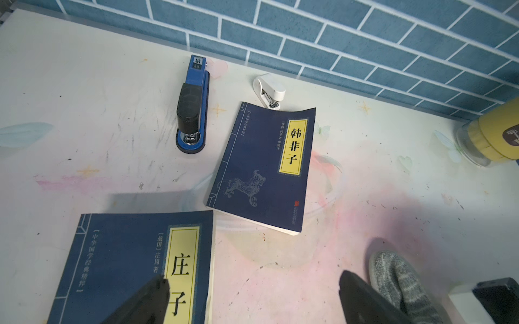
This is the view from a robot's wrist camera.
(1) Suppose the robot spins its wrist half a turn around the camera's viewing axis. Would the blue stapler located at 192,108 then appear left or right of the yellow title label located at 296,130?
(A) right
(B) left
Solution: A
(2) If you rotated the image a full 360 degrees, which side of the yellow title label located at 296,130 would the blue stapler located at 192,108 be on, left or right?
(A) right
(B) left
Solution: B
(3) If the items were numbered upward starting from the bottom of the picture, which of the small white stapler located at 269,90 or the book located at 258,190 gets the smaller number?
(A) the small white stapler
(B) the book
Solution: B
